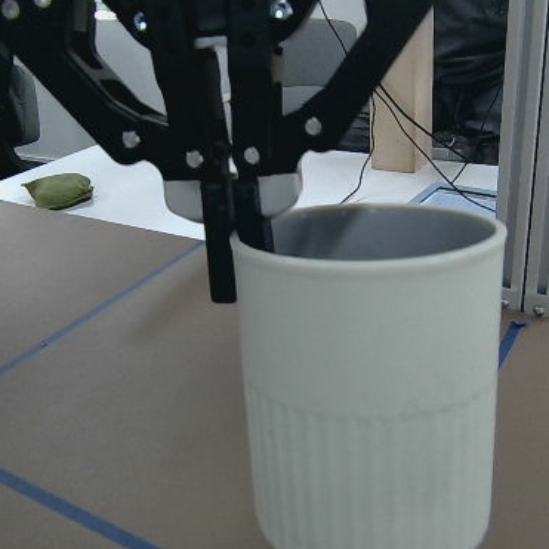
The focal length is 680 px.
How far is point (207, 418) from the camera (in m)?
0.546
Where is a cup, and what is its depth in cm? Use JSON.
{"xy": [369, 315], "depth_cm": 18.1}
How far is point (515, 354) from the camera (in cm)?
59.5
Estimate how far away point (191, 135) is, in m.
0.204
